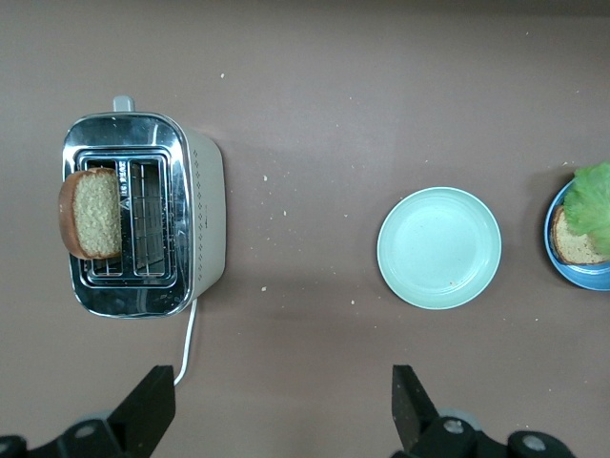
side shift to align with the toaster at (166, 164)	0.154 m left
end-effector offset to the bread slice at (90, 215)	0.234 m left; 0.061 m up; 0.252 m forward
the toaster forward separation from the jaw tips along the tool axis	0.272 m
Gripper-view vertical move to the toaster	Up
